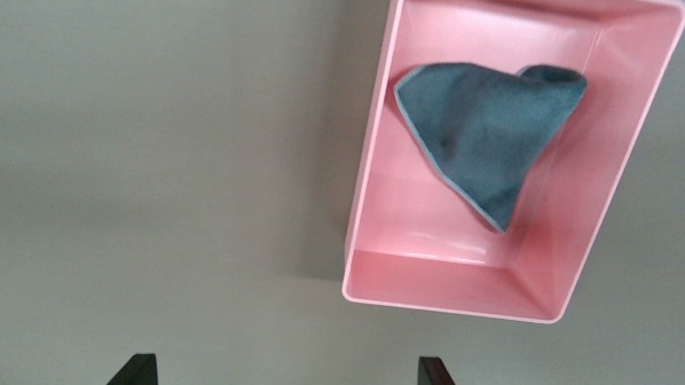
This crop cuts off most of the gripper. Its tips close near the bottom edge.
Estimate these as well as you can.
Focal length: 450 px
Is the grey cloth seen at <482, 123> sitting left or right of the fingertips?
right
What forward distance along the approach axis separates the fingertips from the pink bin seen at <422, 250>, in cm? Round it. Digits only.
39
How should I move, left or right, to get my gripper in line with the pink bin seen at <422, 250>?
right
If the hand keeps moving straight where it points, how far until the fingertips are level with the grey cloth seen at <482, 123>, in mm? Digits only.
332
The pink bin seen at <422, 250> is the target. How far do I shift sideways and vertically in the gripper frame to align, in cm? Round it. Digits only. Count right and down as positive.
[14, 4]
